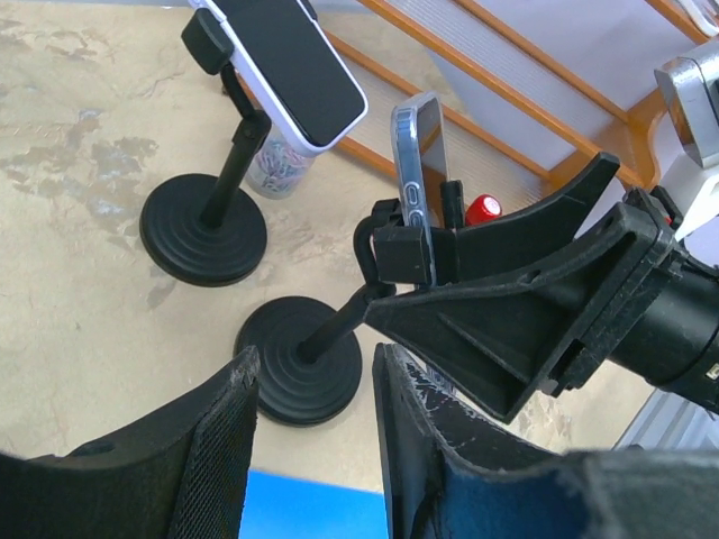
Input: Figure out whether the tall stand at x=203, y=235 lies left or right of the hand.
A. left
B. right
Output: A
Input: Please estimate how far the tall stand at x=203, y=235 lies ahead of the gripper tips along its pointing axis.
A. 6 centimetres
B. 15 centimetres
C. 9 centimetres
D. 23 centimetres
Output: D
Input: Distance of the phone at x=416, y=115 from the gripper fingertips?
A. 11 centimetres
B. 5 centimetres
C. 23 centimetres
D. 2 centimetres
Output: A
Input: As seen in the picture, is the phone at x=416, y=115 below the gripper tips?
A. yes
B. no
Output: B
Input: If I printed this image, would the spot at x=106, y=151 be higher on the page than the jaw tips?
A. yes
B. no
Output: A
